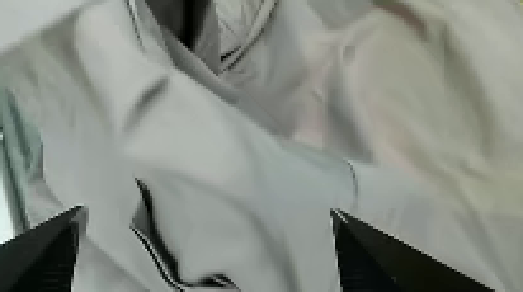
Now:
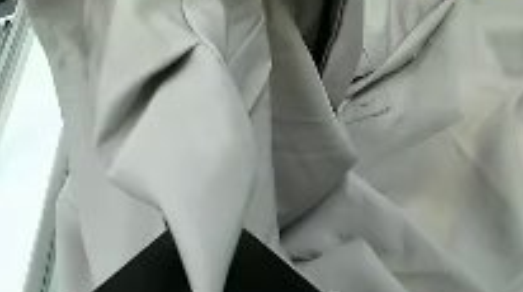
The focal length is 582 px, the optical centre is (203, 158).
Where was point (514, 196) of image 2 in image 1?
[357, 118]
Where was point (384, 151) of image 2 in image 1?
[266, 105]
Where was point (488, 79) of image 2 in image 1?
[320, 38]
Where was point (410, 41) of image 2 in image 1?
[260, 19]
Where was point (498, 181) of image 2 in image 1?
[346, 110]
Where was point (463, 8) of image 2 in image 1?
out of view
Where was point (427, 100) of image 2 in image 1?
[284, 60]
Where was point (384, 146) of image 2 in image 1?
[265, 101]
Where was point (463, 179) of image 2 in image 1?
[324, 113]
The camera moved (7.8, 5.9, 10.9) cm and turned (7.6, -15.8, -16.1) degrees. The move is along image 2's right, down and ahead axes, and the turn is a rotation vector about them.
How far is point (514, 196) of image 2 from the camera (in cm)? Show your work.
In image 1: (357, 118)
Lens distortion: small
Corrected for the turn = (357, 118) rotated by (-7.6, 15.8, 16.1) degrees = (541, 269)
Disparity in y = 269 - 196 = 73 px
Pixels from centre = 269 - 158 = 111 px
Depth = (focal length × move down - pixels from centre × move ahead) / disparity = (582 × 5.9 - 111 × 10.9) / 73 = (3433.8 - 1209.9) / 73 = 2223.9 / 73 = 30.5 cm
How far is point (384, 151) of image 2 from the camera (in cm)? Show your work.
In image 1: (266, 105)
Lens distortion: small
Corrected for the turn = (266, 105) rotated by (-7.6, 15.8, 16.1) degrees = (438, 225)
Disparity in y = 225 - 151 = 74 px
Pixels from centre = 225 - 158 = 67 px
Depth = (focal length × move down - pixels from centre × move ahead) / disparity = (582 × 5.9 - 67 × 10.9) / 74 = (3433.8 - 730.3) / 74 = 2703.5 / 74 = 36.5 cm
